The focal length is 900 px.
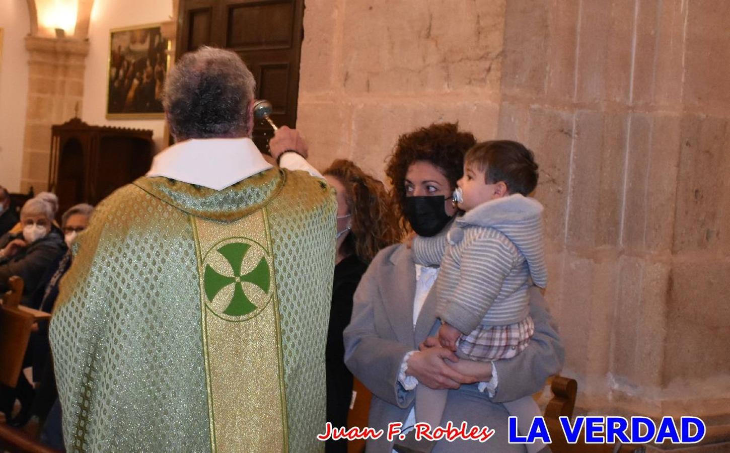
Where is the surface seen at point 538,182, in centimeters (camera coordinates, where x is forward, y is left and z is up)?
(354, -68, 17)

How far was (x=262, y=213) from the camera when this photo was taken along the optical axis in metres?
2.04

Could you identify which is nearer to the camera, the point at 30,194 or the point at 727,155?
the point at 727,155

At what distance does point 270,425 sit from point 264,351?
17cm

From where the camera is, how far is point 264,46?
5.05 m

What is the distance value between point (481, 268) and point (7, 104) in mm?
11526

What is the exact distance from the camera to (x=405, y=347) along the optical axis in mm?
2283

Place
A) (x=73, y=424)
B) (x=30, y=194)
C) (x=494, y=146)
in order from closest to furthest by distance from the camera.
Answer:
(x=73, y=424) → (x=494, y=146) → (x=30, y=194)

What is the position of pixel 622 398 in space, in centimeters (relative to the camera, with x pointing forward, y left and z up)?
(368, -105, -70)

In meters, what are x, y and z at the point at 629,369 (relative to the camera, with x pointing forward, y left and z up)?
(3.70, -1.09, -0.59)

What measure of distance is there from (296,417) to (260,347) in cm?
20

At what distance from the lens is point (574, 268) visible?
3.72 meters

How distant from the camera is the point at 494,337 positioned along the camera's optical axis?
2.22 meters

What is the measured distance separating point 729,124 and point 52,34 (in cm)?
1046

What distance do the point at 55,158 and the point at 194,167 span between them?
1029 cm

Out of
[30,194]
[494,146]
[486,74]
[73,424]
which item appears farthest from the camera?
[30,194]

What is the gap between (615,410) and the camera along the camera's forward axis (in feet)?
11.9

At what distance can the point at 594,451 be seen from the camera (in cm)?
226

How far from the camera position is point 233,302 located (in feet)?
6.51

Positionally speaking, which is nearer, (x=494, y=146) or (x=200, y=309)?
(x=200, y=309)

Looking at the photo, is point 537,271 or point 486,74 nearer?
point 537,271

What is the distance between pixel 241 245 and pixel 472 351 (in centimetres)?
63

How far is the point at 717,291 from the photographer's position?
381 cm
